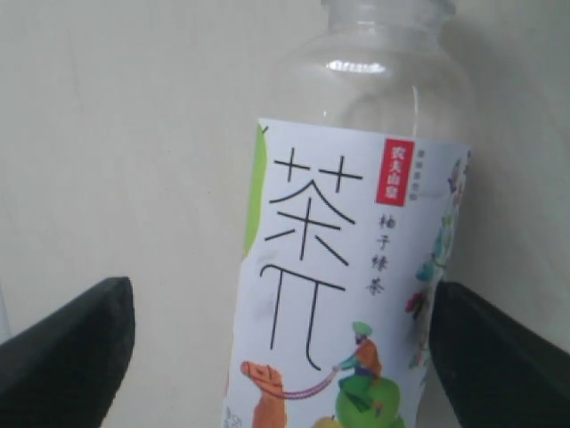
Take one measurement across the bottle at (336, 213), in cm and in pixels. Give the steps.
True size ≈ 6.1 cm
Opposite edges: (249, 203), (455, 228)
Apparent size = sqrt((455 - 249)^2 + (228 - 203)^2) = 208 px
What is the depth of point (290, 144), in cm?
12.1
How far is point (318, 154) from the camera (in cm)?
11.7
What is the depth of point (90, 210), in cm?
26.5
